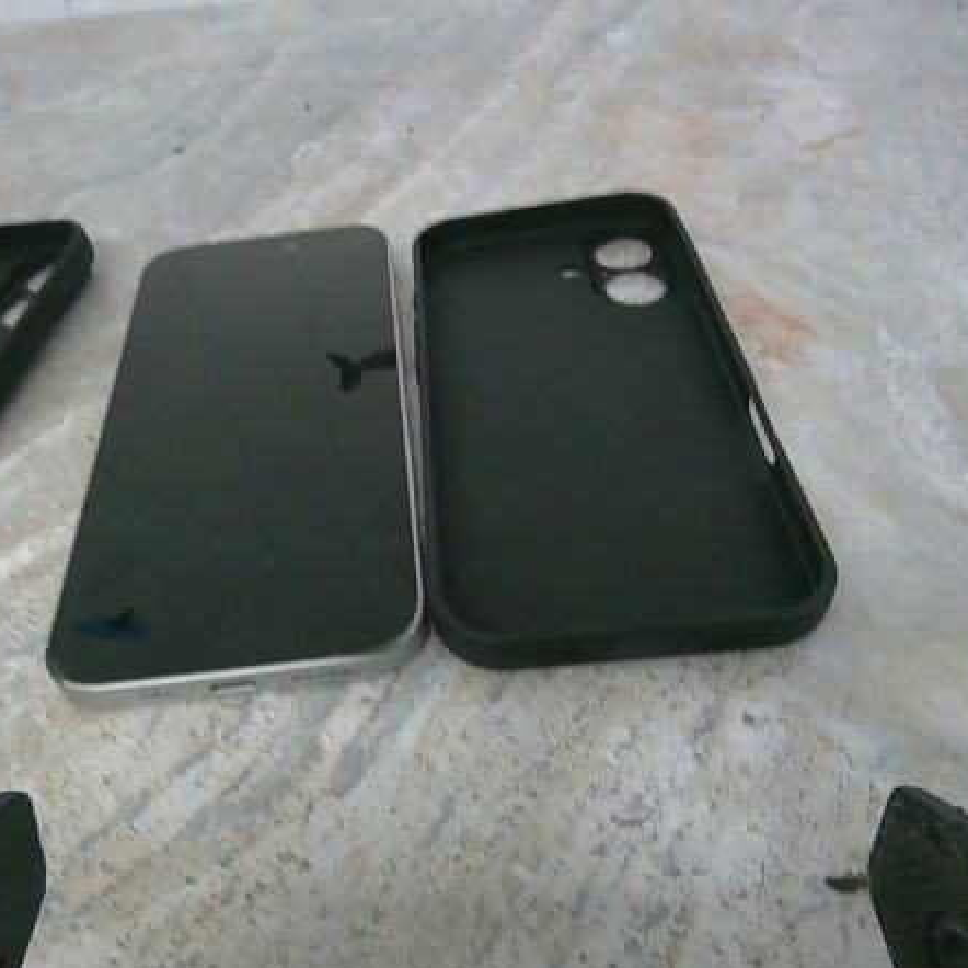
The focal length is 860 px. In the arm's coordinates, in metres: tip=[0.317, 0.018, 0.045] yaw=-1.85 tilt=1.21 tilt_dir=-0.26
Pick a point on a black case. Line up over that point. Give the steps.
Black case: pixel (614, 515)
Where the gripper would land: (478, 952)
Offset right in the image ≈ 0.029 m
Offset up in the image ≈ 0.082 m
Image right, in the arm's axes = (cos(yaw), sin(yaw)) = (cos(-1.85), sin(-1.85)) = (-0.276, -0.961)
Image up, in the arm's axes = (-sin(yaw), cos(yaw)) = (0.961, -0.276)
Move = offset right * image right + offset up * image up = 0.029 * (-0.276, -0.961) + 0.082 * (0.961, -0.276) = (0.071, -0.051) m
Goal = tip + move = (0.317, 0.018) + (0.071, -0.051) = (0.388, -0.033) m
Length of the move = sqrt(0.071^2 + (-0.051)^2) = 0.087 m
Lined up to begin with (within 0.02 m)? 0.087 >= 0.02, so no
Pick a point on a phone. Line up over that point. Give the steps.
Phone: pixel (244, 552)
Where the gripper would land: (478, 952)
Offset right in the image ≈ -0.043 m
Offset up in the image ≈ 0.071 m
Image right, in the arm's axes = (cos(yaw), sin(yaw)) = (cos(-1.85), sin(-1.85)) = (-0.276, -0.961)
Image up, in the arm's axes = (-sin(yaw), cos(yaw)) = (0.961, -0.276)
Move = offset right * image right + offset up * image up = -0.043 * (-0.276, -0.961) + 0.071 * (0.961, -0.276) = (0.080, 0.022) m
Goal = tip + move = (0.317, 0.018) + (0.080, 0.022) = (0.397, 0.040) m
Length of the move = sqrt(0.080^2 + 0.022^2) = 0.083 m
Lined up to begin with (within 0.02 m)? 0.083 >= 0.02, so no
